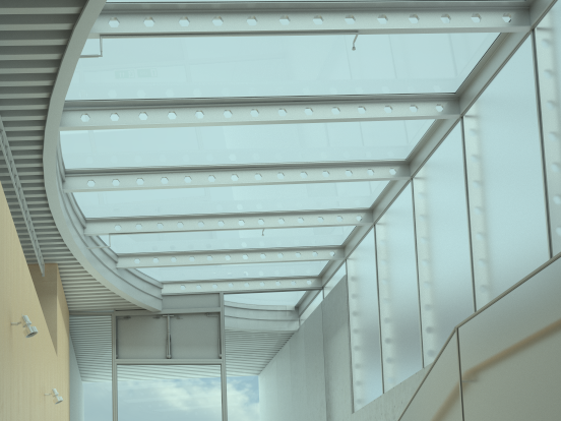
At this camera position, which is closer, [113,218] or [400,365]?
[400,365]

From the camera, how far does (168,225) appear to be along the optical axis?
42.4ft

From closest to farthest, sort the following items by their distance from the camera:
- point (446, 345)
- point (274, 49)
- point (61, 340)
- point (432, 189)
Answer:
point (446, 345)
point (274, 49)
point (432, 189)
point (61, 340)

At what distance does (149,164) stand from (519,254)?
480 centimetres

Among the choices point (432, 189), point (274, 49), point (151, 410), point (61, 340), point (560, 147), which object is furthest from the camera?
point (151, 410)

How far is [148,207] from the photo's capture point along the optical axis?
12552 mm

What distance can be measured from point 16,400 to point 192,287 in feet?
29.2

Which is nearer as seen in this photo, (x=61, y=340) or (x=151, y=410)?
(x=61, y=340)

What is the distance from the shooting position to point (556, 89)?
8.25 metres

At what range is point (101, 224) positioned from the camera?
12.8 metres

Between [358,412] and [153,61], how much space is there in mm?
7002

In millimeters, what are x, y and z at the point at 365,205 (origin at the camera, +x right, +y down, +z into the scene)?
(1260, -34, 13418)

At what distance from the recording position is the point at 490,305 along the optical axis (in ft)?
17.7

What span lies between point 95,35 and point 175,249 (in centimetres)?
672

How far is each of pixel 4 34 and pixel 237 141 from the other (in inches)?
153

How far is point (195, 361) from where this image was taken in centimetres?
1564

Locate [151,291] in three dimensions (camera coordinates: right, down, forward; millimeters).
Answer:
(-2314, 1425, 15680)

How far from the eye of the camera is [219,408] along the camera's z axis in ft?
50.6

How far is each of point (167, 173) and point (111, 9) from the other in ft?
11.5

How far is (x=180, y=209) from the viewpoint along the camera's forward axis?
12756 mm

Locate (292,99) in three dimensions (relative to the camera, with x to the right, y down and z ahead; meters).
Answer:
(0.12, -1.14, 10.02)

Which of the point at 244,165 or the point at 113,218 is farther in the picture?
the point at 113,218

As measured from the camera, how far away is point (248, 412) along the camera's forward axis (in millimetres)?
15473
